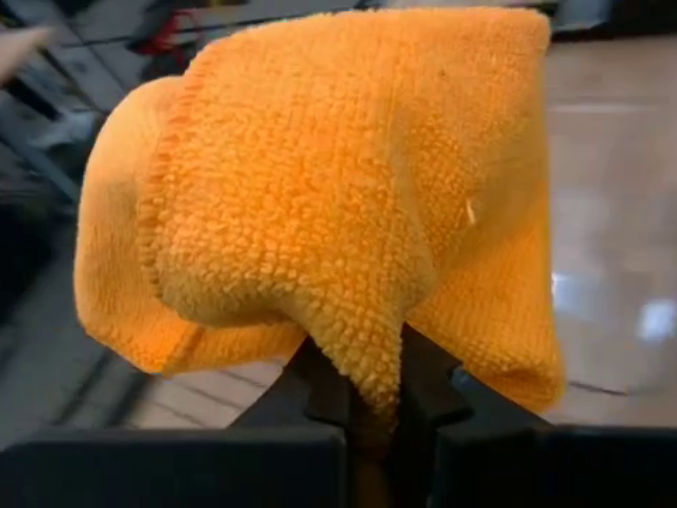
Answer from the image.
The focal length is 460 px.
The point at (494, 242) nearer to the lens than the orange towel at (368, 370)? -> Nope
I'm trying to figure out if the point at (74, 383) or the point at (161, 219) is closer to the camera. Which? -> The point at (161, 219) is closest.
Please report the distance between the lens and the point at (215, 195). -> It's 0.081 meters away.
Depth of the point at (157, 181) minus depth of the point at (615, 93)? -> I'd say -0.473 meters.
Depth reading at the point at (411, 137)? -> Looks like 0.092 meters.
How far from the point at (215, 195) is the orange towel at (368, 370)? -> roughly 0.041 meters
